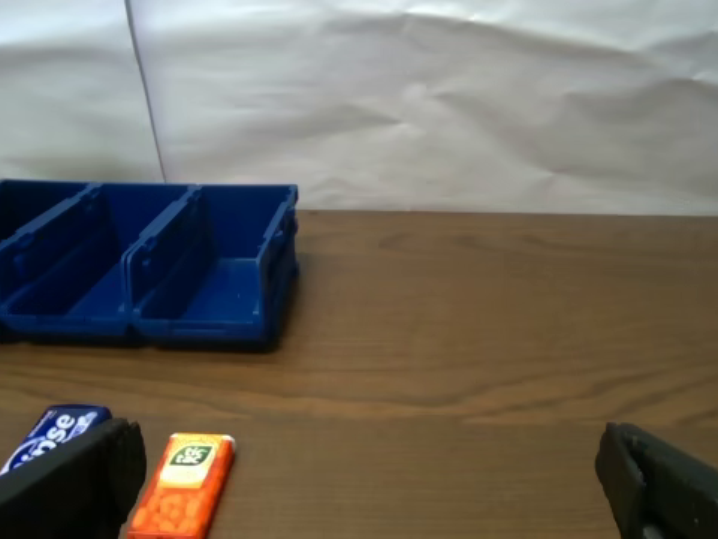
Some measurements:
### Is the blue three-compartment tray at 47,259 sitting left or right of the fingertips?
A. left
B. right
A. left

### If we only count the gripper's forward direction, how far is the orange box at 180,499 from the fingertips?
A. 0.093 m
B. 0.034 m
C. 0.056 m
A. 0.093 m

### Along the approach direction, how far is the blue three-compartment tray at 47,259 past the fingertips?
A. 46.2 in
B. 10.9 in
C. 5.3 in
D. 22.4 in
B. 10.9 in

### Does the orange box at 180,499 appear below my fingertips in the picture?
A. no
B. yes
B. yes

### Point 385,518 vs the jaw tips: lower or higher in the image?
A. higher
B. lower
B. lower

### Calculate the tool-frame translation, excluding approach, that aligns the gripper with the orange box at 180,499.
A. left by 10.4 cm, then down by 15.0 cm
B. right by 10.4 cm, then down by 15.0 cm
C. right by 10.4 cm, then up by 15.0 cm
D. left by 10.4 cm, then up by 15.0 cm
A. left by 10.4 cm, then down by 15.0 cm

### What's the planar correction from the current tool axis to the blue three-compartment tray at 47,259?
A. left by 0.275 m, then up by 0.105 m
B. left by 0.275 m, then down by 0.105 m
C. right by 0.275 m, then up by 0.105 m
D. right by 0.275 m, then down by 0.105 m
B. left by 0.275 m, then down by 0.105 m

